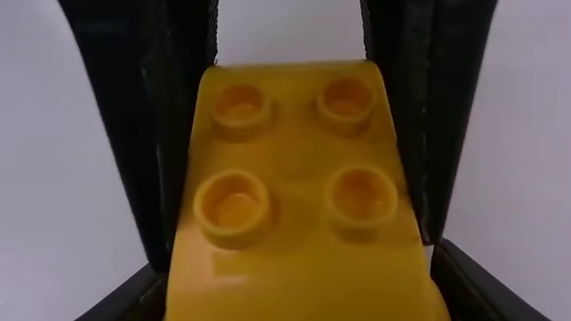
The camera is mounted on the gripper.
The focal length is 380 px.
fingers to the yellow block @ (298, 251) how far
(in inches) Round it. 2 inches
